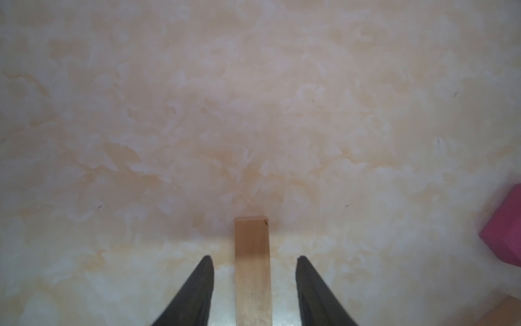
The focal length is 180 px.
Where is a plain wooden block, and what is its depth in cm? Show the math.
Location: (252, 233)
Edge pixels: (235, 271), (270, 270)
Size in the image = √((270 - 235)² + (271 - 270)²) = 35 px
True size ≈ 2.5 cm
Depth = focal length · true size / size in the image = 180 · 2.5 / 35 = 12.9 cm
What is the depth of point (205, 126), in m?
0.143
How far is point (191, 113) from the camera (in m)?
0.143
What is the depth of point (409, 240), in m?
0.148
